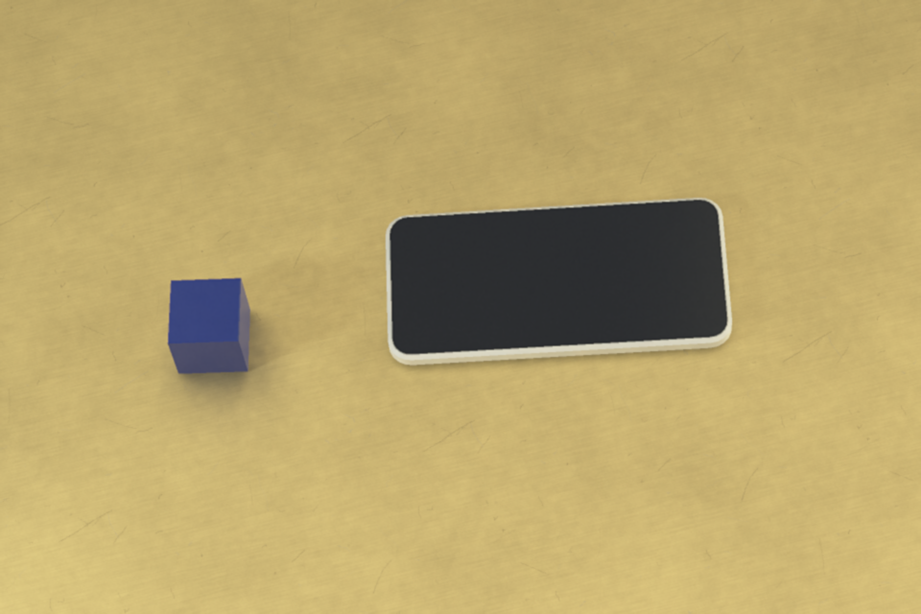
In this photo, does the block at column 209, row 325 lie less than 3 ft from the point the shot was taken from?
No.
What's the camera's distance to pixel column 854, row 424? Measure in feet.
Approximately 3.9 ft.
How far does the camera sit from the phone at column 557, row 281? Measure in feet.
Approximately 4.0 ft.
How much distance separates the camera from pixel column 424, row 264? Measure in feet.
Approximately 4.0 ft.
